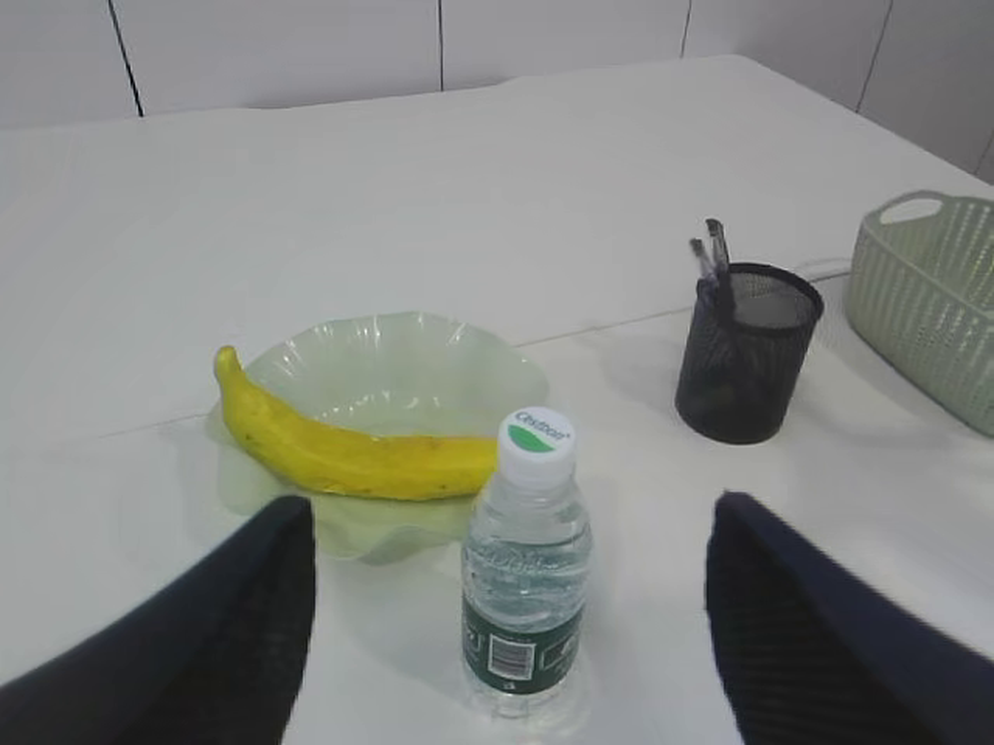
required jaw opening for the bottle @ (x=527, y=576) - 56 mm.
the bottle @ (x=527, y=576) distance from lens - 328 mm.
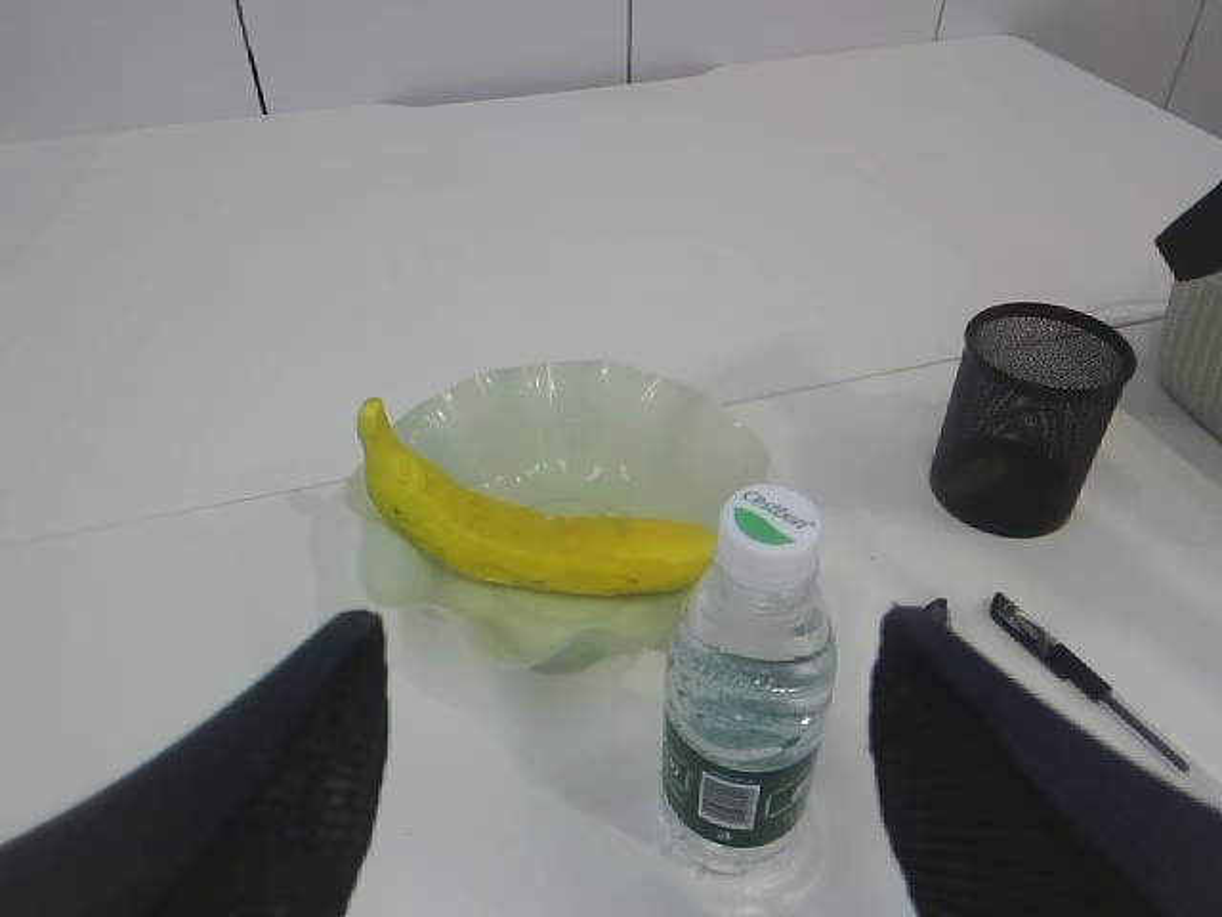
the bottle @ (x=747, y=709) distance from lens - 318 mm.
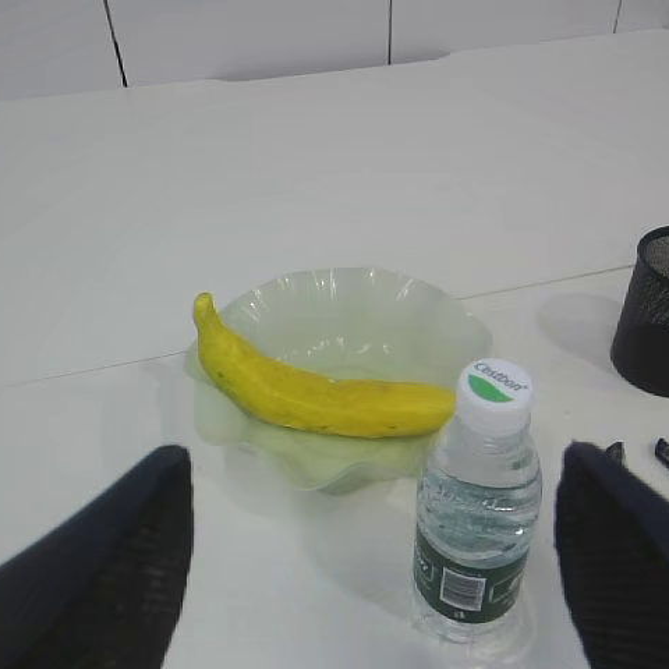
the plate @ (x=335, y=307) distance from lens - 558 mm.
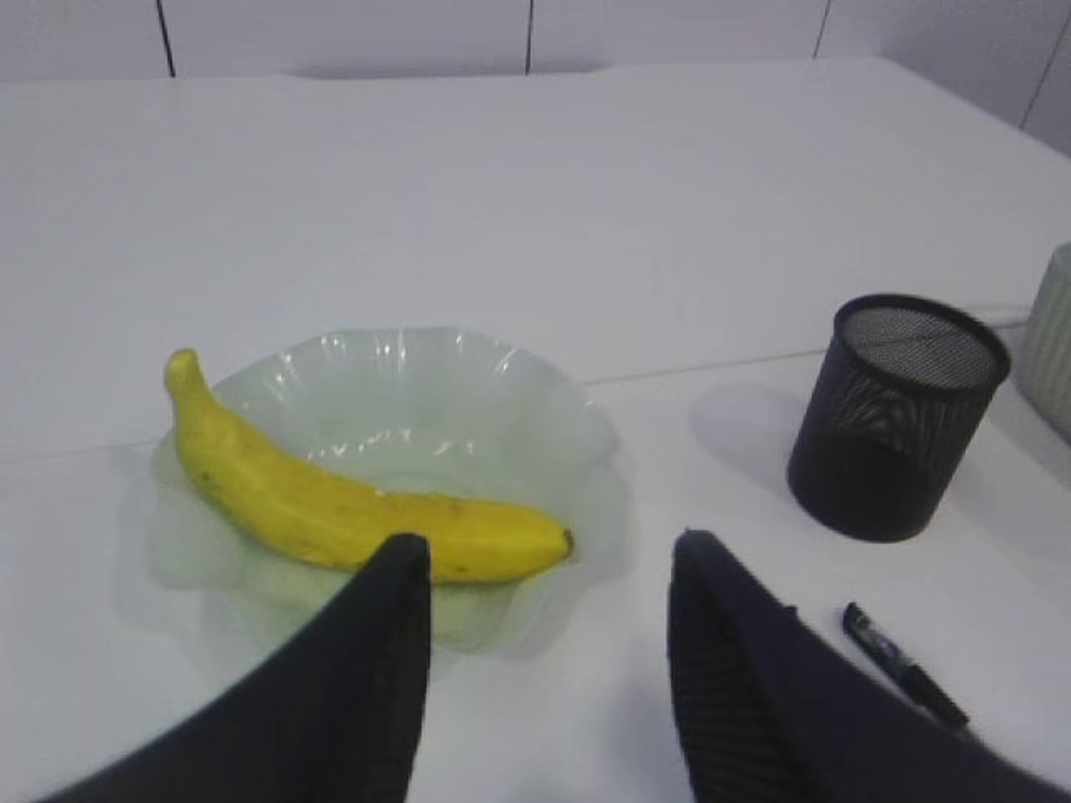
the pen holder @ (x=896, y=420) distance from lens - 395 mm.
